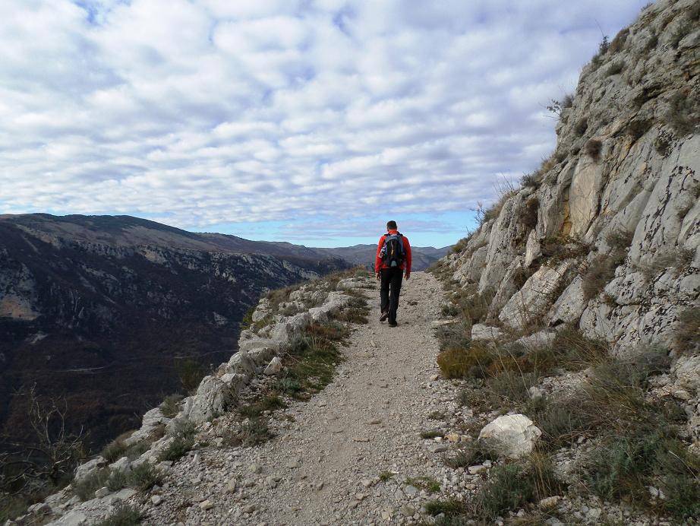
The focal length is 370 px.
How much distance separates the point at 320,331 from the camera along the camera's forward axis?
9586 millimetres

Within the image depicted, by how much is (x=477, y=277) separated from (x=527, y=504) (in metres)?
12.2

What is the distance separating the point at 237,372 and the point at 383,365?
3039 millimetres

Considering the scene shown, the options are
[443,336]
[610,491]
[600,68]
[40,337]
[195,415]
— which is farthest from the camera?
[40,337]

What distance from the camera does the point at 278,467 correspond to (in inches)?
181

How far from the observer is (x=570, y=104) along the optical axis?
48.0 ft

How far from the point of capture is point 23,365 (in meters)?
56.1

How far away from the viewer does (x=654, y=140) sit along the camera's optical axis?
7027 mm

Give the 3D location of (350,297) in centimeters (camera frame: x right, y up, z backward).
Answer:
(1, -131, -1405)

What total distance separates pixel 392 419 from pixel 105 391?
182ft

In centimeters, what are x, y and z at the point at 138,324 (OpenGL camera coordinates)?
(-4369, -1263, -7625)

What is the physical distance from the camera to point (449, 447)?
4457 millimetres

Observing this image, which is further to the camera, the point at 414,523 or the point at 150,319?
the point at 150,319

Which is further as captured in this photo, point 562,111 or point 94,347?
point 94,347

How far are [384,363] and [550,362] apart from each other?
3469mm

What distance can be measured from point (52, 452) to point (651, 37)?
54.4ft

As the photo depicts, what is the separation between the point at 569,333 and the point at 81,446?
11.3m

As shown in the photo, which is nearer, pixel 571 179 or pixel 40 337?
pixel 571 179

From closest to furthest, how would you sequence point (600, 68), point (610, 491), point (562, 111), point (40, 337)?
1. point (610, 491)
2. point (600, 68)
3. point (562, 111)
4. point (40, 337)

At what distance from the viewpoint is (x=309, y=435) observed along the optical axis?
536 cm

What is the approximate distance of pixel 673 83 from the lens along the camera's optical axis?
736cm

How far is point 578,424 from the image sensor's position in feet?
12.6

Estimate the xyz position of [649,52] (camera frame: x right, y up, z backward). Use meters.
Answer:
(7.37, 5.19, -9.09)
